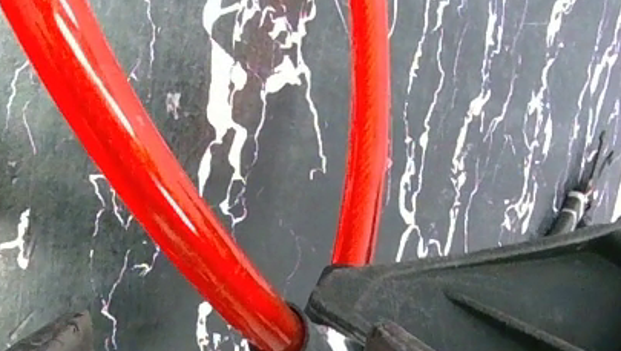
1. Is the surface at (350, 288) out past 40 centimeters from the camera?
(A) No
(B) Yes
A
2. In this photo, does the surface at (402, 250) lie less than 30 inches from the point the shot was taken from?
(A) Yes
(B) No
A
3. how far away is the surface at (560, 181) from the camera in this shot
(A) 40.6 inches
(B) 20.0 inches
B
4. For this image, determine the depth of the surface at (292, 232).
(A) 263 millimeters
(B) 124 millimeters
A
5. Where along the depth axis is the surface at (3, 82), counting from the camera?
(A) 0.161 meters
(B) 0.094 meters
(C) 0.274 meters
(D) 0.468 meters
A
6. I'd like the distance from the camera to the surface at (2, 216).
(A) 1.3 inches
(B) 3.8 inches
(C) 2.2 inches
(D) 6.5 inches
D
